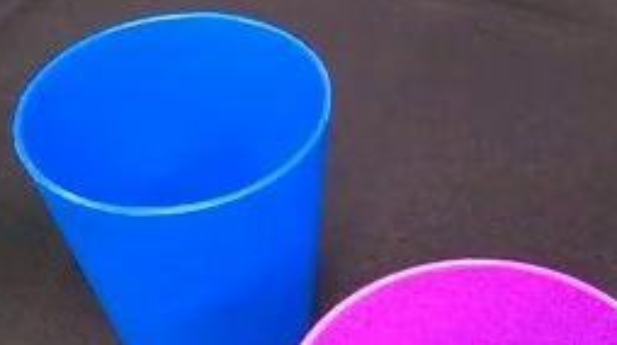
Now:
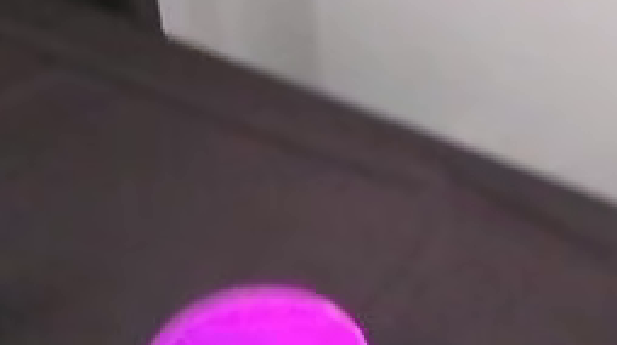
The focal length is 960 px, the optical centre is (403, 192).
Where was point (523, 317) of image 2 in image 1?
hidden
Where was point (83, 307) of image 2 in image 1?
out of view
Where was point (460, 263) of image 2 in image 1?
out of view
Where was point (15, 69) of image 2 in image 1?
out of view
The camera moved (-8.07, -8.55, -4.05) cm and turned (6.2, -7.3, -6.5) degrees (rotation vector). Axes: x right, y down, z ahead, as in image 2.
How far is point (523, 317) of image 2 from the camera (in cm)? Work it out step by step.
Same point in image 1: hidden, so can't triangulate
Estimated depth ≈ 41.2 cm
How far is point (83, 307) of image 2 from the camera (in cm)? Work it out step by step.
Same point in image 1: out of view, so can't triangulate
Estimated depth ≈ 41.4 cm
